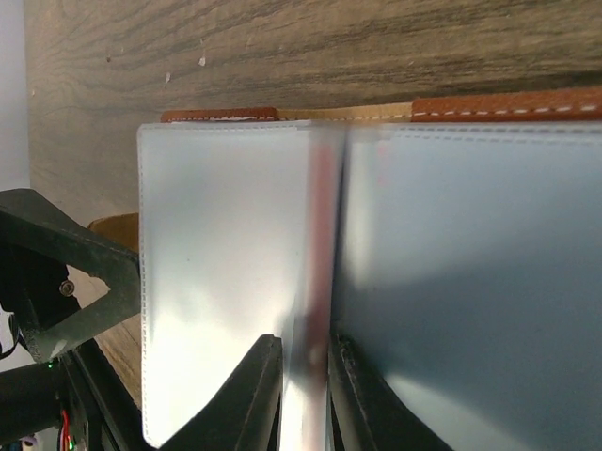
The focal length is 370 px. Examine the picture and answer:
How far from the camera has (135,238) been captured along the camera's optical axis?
0.146 metres

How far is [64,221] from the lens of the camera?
0.121m

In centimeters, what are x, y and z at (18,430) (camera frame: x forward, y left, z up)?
(32.2, 24.8, -18.2)

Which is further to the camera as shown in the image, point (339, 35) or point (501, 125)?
point (339, 35)

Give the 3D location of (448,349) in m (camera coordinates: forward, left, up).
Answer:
(0.072, -0.029, -0.025)

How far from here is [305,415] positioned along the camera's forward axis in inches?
3.80

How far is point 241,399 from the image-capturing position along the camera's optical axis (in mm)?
62

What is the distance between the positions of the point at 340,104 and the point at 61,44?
0.346 metres

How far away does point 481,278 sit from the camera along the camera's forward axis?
2.60 inches

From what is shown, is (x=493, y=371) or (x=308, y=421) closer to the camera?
(x=493, y=371)

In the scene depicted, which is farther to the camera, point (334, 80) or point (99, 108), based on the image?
point (99, 108)

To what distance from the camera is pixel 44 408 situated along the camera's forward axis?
0.333 m

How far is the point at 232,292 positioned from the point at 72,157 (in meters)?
0.293

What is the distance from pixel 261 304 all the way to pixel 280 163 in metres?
0.038

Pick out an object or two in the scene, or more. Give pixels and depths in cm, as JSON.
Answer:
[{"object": "thin upright sleeve leaf", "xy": [320, 226], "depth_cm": 8.8}]

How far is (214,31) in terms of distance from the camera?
138mm

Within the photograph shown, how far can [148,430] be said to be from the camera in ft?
0.376
